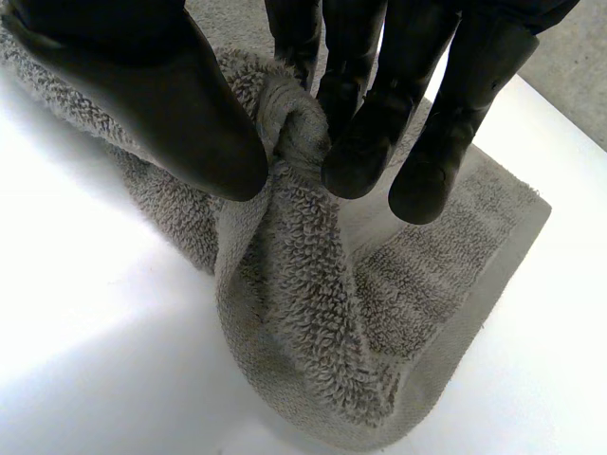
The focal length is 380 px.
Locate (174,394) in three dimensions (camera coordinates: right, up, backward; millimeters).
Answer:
(-44, -59, -128)

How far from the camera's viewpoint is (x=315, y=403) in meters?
0.14

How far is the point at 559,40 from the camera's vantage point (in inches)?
20.50

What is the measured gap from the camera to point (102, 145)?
17.6 centimetres

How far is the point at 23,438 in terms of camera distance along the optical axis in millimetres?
107

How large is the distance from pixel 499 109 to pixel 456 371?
0.36m

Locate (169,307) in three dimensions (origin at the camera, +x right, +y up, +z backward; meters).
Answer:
(-0.051, -0.032, -0.145)

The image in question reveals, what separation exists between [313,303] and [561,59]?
0.59 metres

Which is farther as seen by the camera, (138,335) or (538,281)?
(538,281)

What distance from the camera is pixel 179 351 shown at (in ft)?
0.45

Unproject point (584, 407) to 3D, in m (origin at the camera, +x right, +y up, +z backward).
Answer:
(0.153, -0.098, -0.199)

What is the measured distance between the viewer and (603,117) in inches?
19.77

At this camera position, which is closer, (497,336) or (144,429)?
(144,429)

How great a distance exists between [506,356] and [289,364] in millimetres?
131

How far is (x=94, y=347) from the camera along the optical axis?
5.02 inches

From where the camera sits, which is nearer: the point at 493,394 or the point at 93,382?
the point at 93,382

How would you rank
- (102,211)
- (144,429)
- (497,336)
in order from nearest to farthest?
(144,429) → (102,211) → (497,336)

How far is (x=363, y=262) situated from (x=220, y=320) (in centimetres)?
8.2

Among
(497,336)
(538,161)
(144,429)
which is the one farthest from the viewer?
(538,161)

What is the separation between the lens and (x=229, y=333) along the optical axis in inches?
5.39

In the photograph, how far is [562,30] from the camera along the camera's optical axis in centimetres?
51.5

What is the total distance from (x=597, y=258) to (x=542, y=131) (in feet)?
0.68

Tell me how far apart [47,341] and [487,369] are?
0.19 metres
